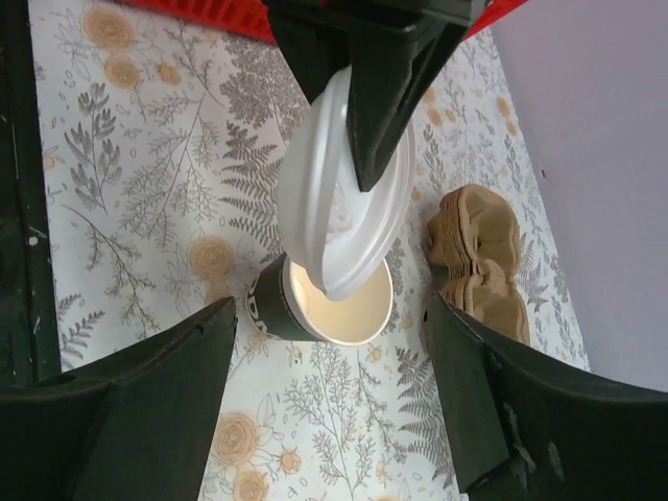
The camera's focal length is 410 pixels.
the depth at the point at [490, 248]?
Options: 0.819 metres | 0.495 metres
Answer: 0.495 metres
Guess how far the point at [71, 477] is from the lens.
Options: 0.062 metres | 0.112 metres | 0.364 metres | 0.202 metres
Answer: 0.062 metres
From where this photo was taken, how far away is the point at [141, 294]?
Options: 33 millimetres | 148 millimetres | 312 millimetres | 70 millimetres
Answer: 312 millimetres
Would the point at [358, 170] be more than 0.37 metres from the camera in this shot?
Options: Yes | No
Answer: No
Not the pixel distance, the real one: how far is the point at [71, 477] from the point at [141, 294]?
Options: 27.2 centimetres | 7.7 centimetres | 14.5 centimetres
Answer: 27.2 centimetres
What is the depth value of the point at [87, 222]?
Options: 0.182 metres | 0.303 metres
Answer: 0.303 metres
